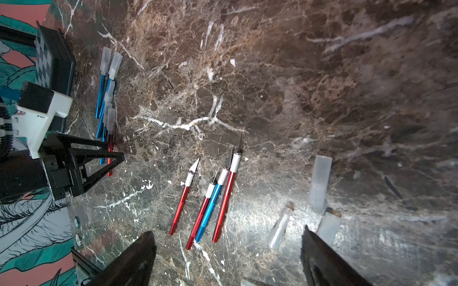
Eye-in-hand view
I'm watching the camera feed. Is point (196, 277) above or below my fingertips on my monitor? below
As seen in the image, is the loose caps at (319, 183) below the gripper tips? nope
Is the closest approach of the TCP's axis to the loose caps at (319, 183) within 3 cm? nope
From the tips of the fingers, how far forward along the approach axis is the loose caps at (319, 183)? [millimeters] 43
